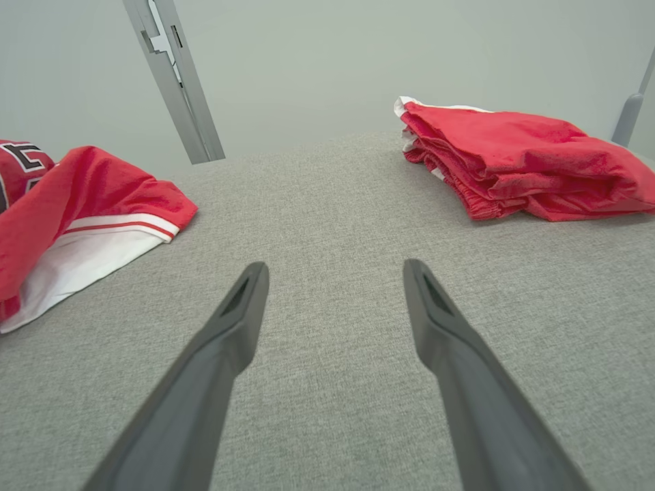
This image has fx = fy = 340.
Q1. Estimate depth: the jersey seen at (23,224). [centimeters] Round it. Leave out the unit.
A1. 22

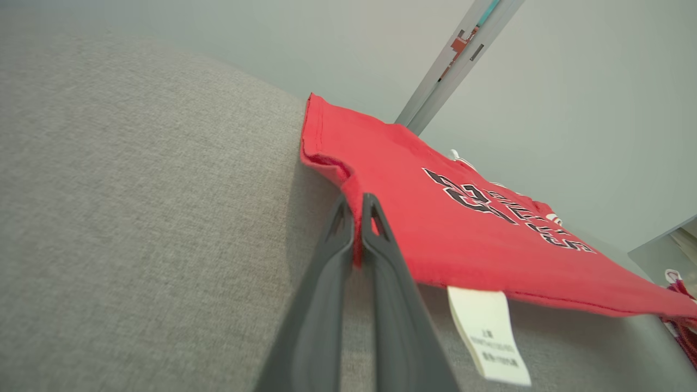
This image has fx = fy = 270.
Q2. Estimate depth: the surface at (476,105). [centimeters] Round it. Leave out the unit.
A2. 61

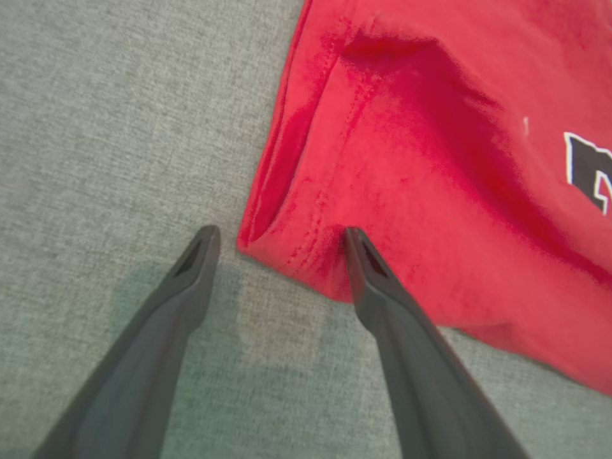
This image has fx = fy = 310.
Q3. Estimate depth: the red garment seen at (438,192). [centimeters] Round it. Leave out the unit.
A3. 13

